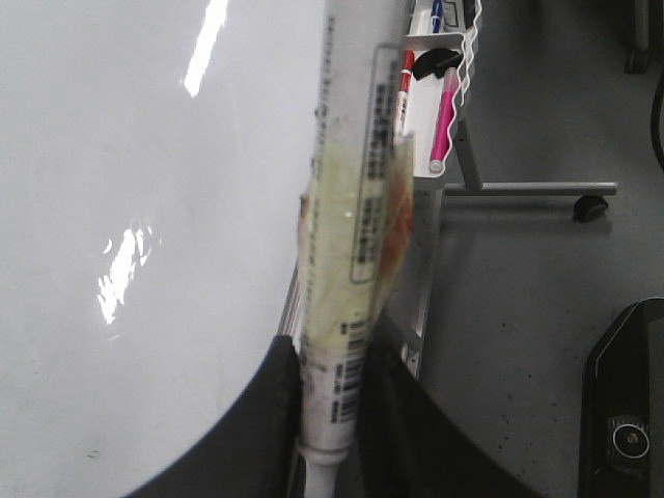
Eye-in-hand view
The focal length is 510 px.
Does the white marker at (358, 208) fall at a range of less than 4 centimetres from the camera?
no
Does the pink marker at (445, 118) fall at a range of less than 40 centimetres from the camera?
no
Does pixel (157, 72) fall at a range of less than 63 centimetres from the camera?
yes
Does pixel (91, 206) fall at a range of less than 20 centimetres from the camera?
no
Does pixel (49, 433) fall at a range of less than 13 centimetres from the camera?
no
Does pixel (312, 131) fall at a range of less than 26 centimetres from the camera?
no
